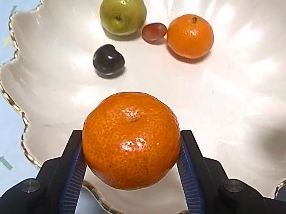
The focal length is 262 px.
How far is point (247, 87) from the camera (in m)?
0.23
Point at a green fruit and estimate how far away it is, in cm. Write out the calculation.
Location: (123, 12)
Edge pixels: (99, 14), (146, 14)
Apparent size = 146 - 99 = 47 px
Real size ~ 4.7 cm
Distance = focal length * real size / apparent size = 262 * 4.7 / 47 = 26.2 cm
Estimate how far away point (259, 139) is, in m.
0.19
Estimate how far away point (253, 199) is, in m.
0.07
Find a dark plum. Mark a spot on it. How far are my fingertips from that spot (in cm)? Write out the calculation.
Where the fingertips would meet: pixel (130, 138), depth ~ 13.1 cm
Dark plum: pixel (108, 60), depth ~ 23.0 cm
Forward = object depth - fingertip depth = 23.0 - 13.1 = 9.9 cm
Right of the fingertips ~ -2.0 cm
Down from the fingertips ~ -4.4 cm
Straight-line distance = sqrt(forward**2 + right**2 + down**2) = sqrt(9.9**2 + (-2.0)**2 + (-4.4)**2) = 11.0 cm
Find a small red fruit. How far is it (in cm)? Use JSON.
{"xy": [154, 32], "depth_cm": 25.6}
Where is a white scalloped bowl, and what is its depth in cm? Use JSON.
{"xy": [275, 45], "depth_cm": 24.1}
